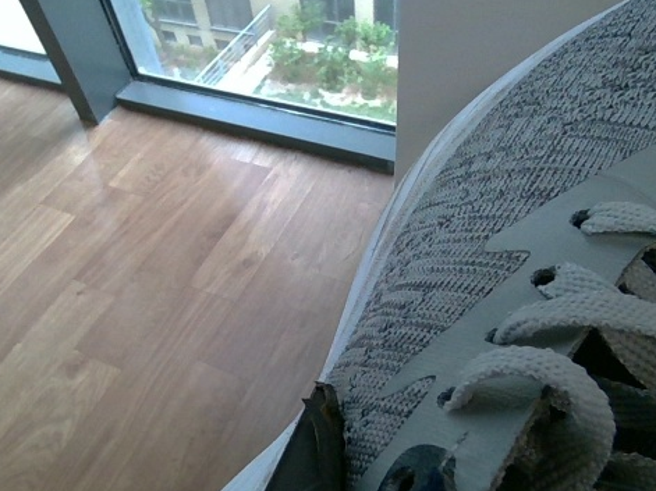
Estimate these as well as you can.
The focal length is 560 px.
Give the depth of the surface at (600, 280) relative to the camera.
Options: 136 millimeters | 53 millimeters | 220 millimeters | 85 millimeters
85 millimeters

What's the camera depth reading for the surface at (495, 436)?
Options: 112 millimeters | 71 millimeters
71 millimeters

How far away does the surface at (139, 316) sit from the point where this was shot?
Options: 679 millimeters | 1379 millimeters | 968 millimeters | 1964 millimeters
968 millimeters

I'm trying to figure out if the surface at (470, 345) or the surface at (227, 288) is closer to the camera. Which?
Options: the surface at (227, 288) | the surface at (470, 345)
the surface at (470, 345)

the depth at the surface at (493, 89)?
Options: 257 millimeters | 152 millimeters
152 millimeters

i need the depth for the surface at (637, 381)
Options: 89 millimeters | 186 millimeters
89 millimeters

